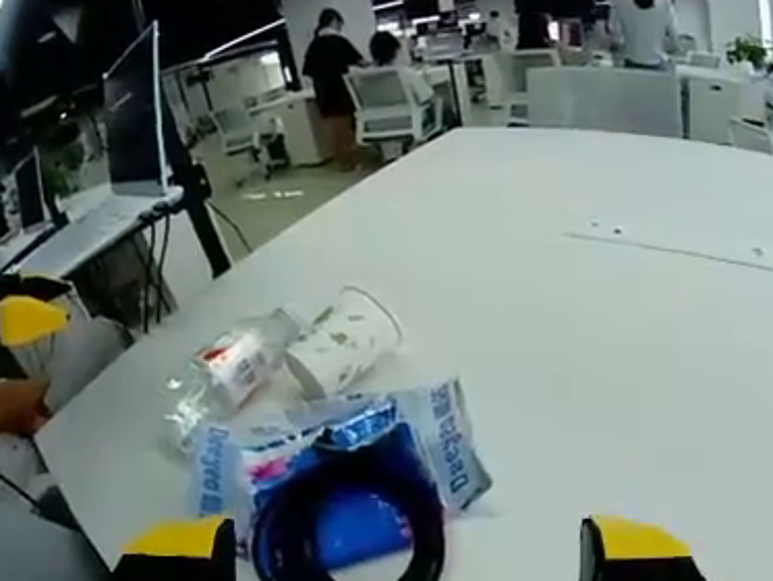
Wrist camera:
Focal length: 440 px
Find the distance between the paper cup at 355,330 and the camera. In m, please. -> 0.342 meters.
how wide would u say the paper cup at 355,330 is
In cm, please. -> 5.8 centimeters.
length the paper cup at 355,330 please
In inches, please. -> 3.8 inches.
